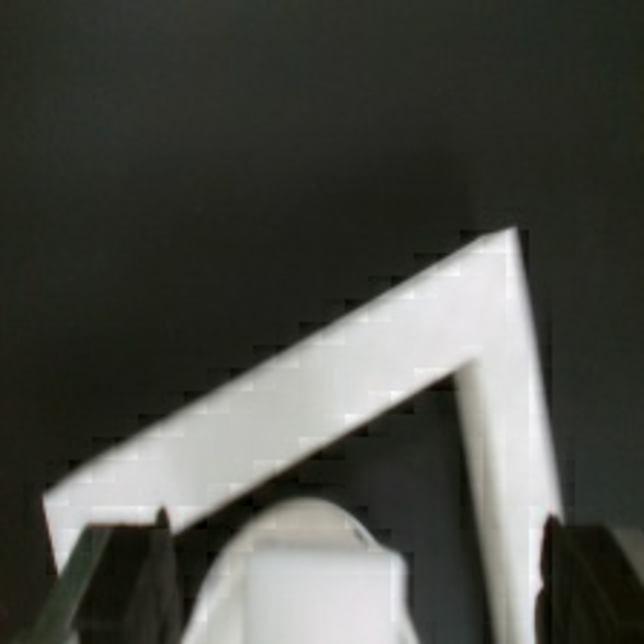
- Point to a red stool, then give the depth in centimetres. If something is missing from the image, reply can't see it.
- can't see it
- Locate the white angled bar and estimate the distance from the camera (centimetres). If something is missing from the image, reply can't see it.
- <375, 360>, 16 cm
- From where this photo was taken, how far away is the matte black tabletop at <231, 173>? Roughly is fine. If something is missing from the image, reply can't see it.
- It's roughly 18 cm from the lens.
- What is the depth value of the point at <320, 329>? Roughly is fine.
- That's 18 cm.
